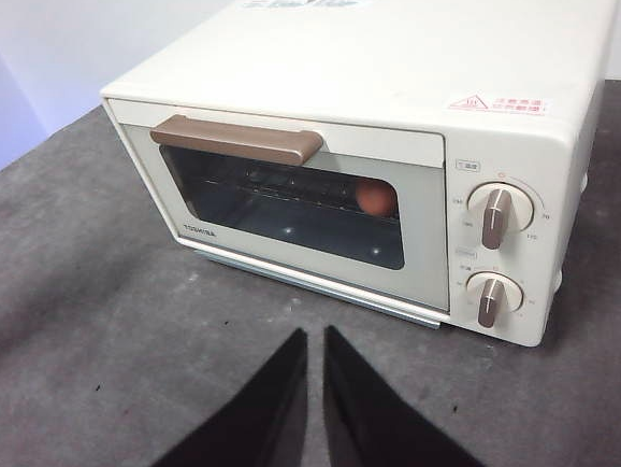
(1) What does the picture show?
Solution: A cream toaster oven on a dark grey surface, with a round reddish-brown object inside, seen from a gripper's camera.
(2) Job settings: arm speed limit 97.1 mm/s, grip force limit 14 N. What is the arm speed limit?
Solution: The arm speed limit is 97.1 mm/s.
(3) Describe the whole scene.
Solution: A cream-coloured Toshiba toaster oven with a brown handle and two knobs sits on a dark grey surface. Its door is closed, and a round reddish-brown object is visible through the window. Blurry dark gripper fingers show at the bottom of the view.
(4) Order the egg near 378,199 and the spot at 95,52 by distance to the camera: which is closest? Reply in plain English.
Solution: It looks like the egg near 378,199 is nearer.
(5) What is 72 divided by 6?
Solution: 12
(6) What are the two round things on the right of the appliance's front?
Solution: Control knobs
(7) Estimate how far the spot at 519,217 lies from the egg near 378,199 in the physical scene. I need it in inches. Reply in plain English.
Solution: roughly 4 inches
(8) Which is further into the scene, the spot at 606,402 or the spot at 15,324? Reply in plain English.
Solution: Probably the spot at 15,324.
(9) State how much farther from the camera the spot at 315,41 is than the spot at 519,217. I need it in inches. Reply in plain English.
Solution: It's 4 inches farther away.
